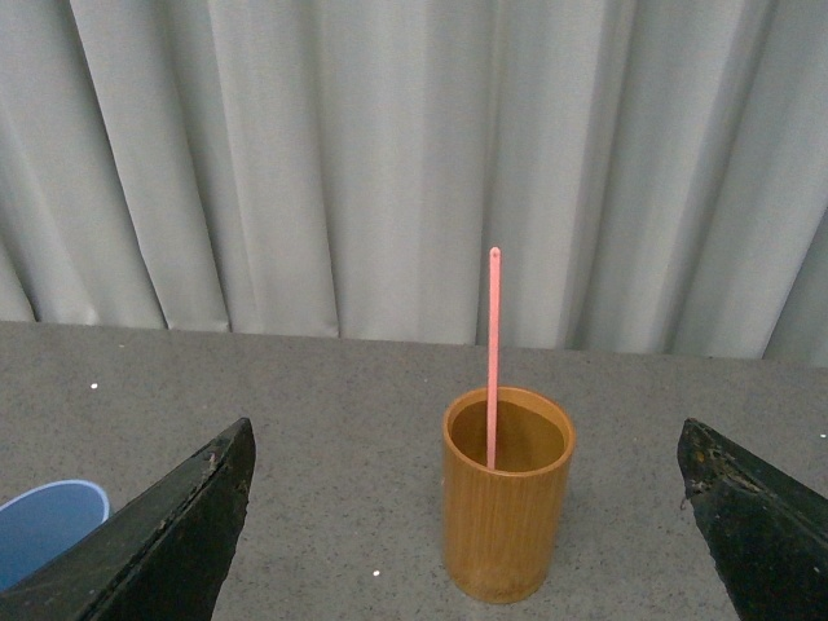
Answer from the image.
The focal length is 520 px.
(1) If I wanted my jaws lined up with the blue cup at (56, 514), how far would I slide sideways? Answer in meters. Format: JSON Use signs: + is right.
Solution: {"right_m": -0.216}
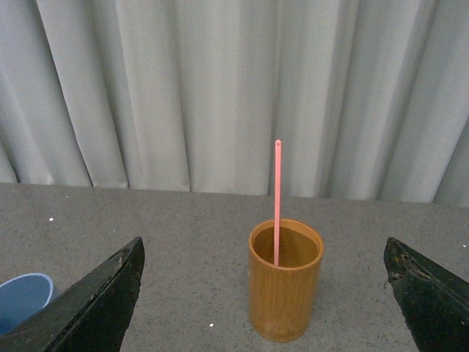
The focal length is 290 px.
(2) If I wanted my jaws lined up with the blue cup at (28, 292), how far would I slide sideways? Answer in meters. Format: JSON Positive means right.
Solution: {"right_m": -0.226}
